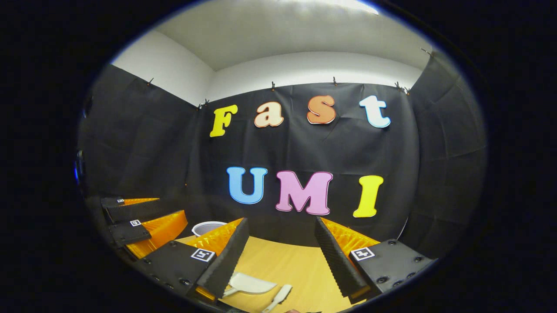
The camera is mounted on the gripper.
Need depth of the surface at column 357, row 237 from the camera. I'd estimate 7.8 centimetres.
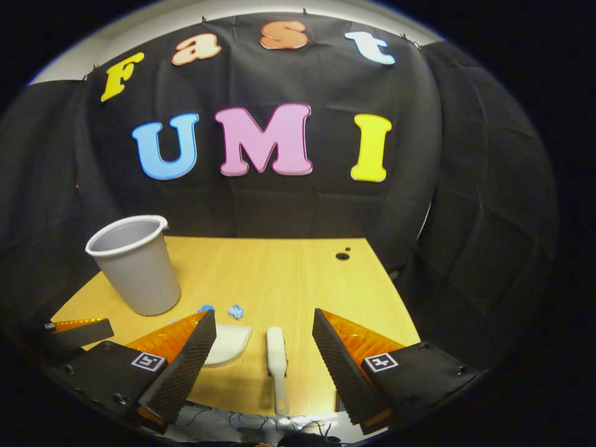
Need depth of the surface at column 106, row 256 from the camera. I'd estimate 20.6 centimetres.
